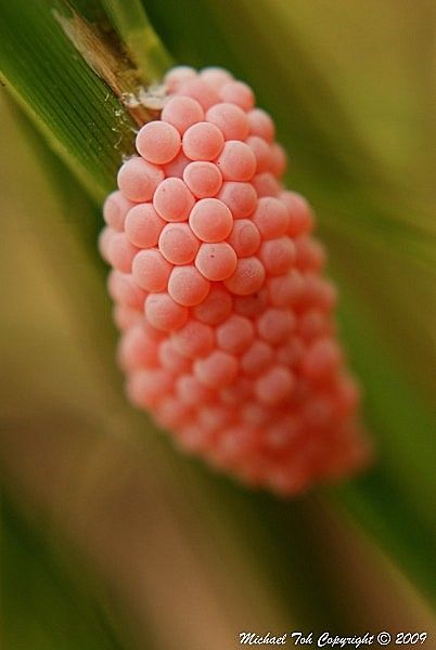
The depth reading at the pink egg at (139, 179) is 8 centimetres.
